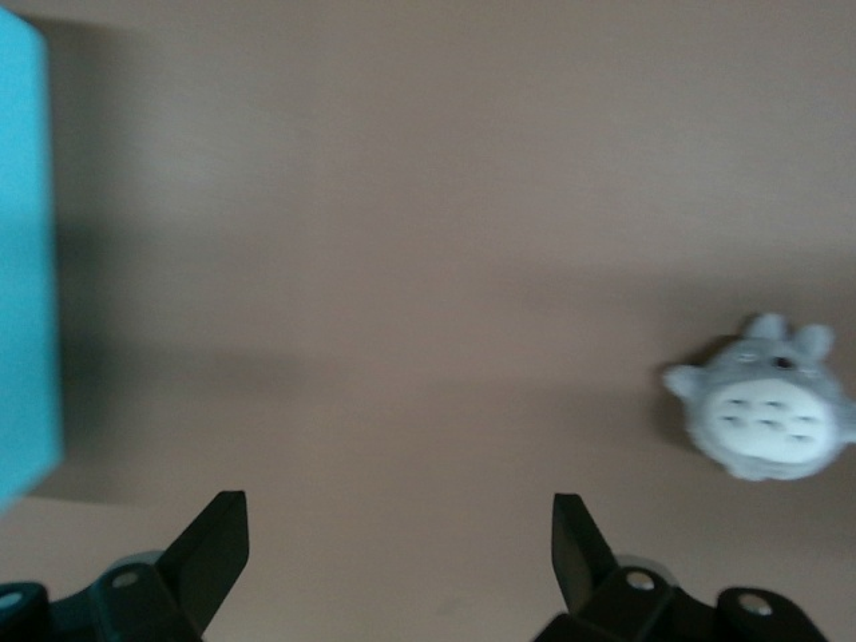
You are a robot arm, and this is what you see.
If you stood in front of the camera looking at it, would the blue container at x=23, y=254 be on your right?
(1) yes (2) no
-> (1) yes
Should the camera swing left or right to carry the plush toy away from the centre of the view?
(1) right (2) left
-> (2) left
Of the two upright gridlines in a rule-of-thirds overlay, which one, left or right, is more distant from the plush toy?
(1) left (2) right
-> (1) left
